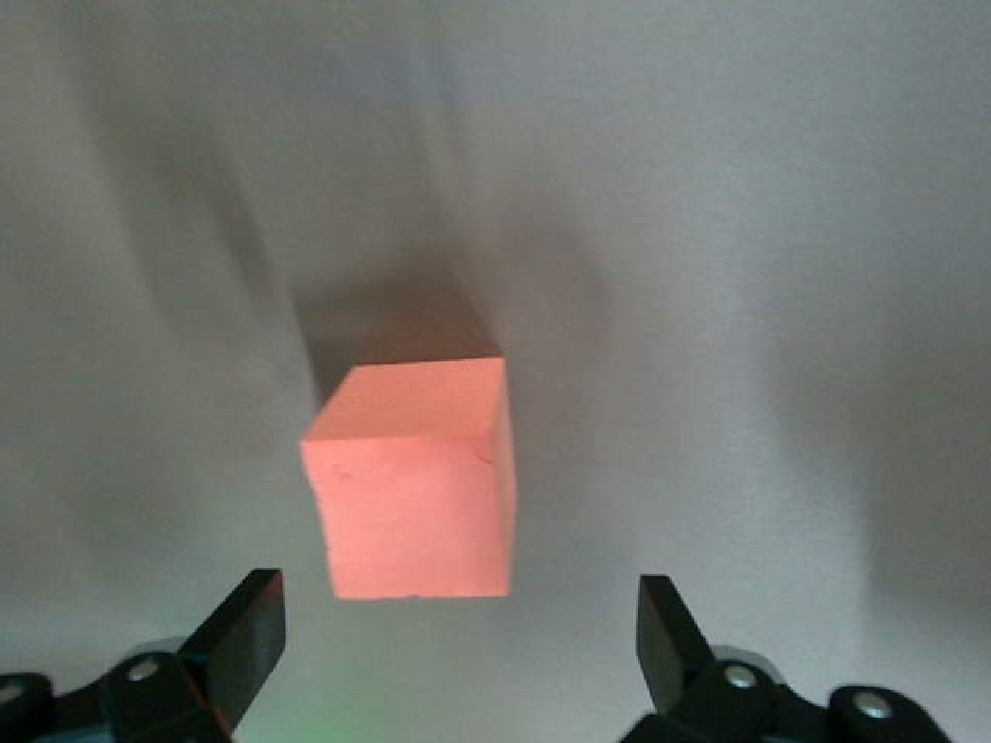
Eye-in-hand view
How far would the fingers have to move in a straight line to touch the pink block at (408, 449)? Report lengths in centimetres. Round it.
about 5 cm
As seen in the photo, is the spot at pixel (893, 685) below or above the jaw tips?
below
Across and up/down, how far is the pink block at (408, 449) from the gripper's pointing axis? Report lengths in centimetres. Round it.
2 cm left, 4 cm up
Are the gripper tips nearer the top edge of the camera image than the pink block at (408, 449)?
no
